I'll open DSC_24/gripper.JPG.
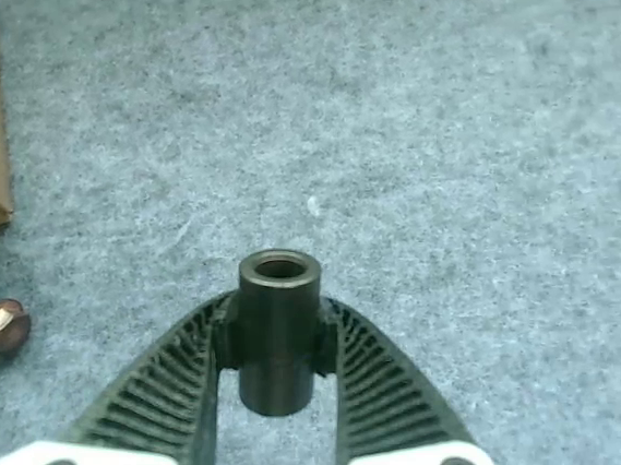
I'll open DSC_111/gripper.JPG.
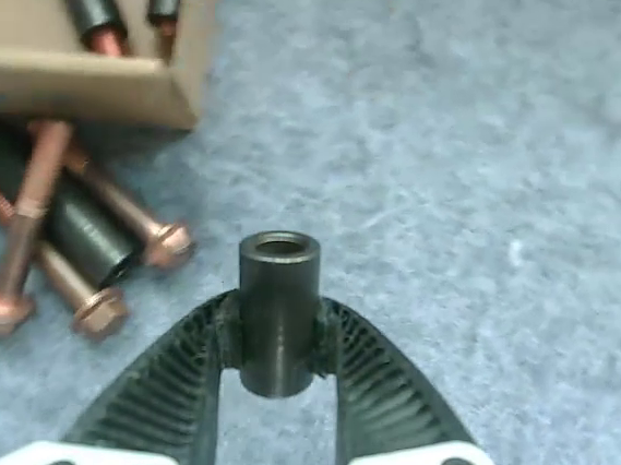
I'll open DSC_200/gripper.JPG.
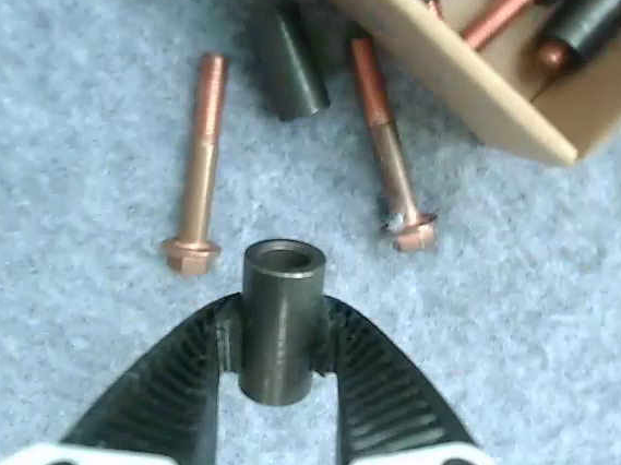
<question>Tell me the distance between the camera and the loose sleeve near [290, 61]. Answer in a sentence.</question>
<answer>Its depth is about 0.152 m.</answer>
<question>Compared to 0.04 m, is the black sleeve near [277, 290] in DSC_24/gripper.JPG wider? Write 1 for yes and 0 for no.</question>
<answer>0</answer>
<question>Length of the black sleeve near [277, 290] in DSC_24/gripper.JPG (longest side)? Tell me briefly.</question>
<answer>around 0.039 m</answer>
